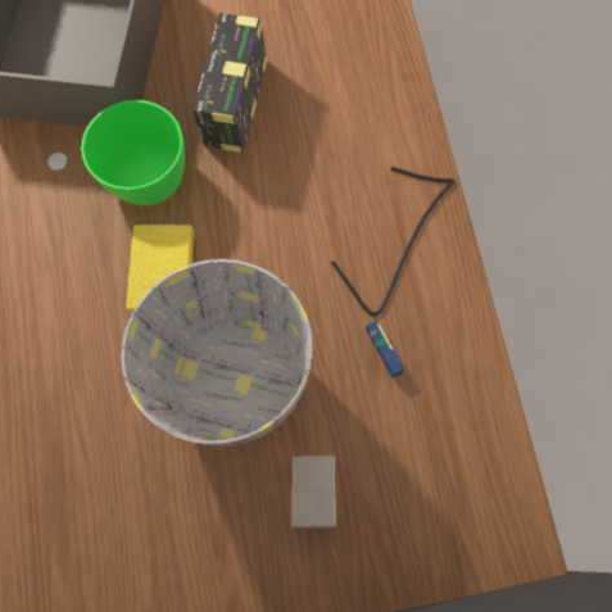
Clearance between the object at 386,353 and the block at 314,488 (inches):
4.0
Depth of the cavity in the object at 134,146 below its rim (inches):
2.5
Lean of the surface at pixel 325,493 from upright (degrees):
90
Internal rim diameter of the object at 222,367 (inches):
6.3
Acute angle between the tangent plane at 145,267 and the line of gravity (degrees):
90
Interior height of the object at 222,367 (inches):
5.0
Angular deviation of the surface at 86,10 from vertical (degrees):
90
